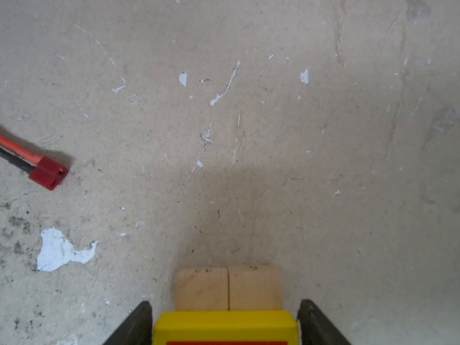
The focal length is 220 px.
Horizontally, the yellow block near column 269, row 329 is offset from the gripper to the right.
